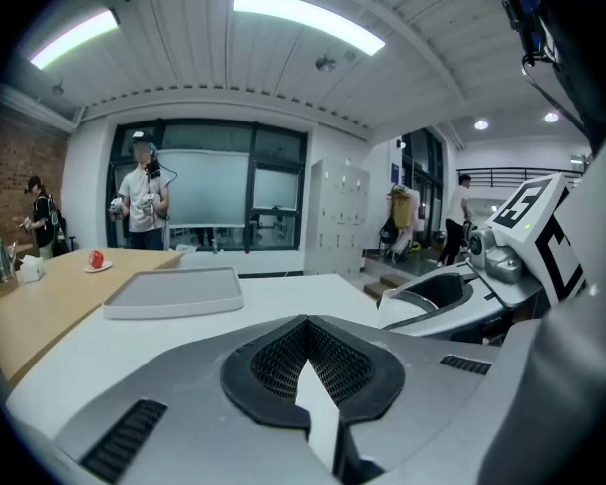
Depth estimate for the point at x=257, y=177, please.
Approx. 235.5 cm

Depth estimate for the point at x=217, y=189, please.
Approx. 214.8 cm

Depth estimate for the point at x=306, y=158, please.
Approx. 246.8 cm

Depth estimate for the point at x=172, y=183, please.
Approx. 185.5 cm

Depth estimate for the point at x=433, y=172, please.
Approx. 419.0 cm

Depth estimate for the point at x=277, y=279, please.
Approx. 55.8 cm

